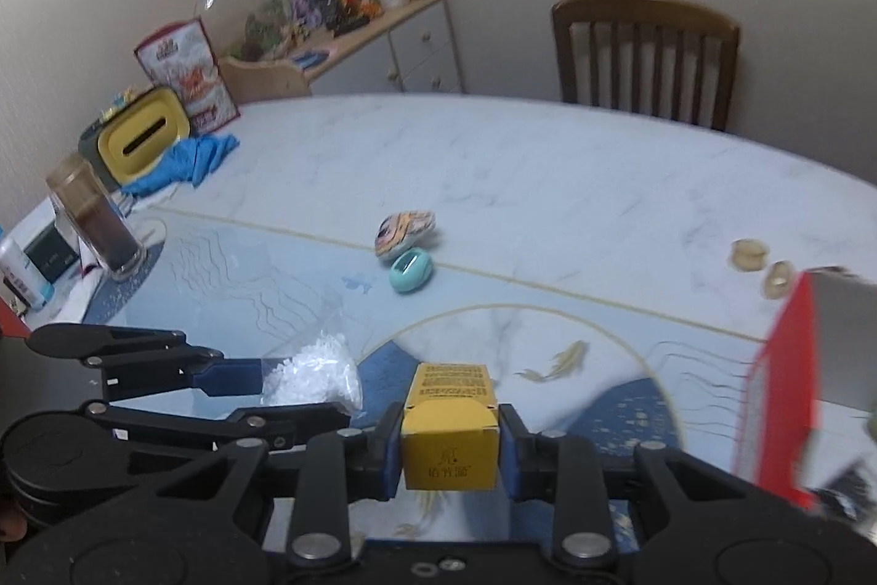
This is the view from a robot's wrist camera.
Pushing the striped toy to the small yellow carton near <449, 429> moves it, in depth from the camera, closer
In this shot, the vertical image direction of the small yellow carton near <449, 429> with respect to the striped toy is down.
